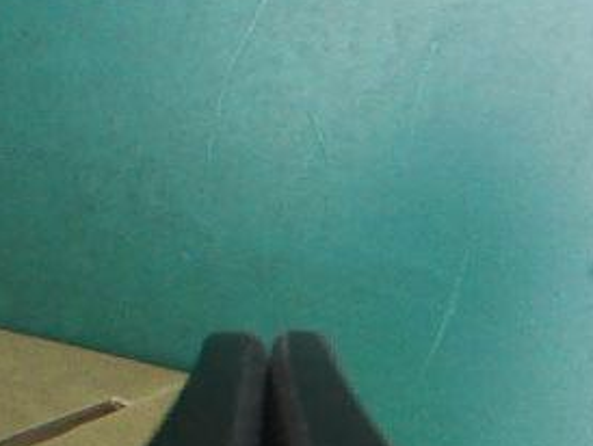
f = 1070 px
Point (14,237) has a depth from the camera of 288 mm.
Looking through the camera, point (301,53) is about 268 mm away.
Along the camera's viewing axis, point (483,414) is 273 mm out.
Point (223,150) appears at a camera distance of 275 mm.
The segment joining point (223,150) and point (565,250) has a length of 88 mm.
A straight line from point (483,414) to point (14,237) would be 131 mm long.
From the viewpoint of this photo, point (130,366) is 272 mm away.
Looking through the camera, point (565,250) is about 265 mm away.
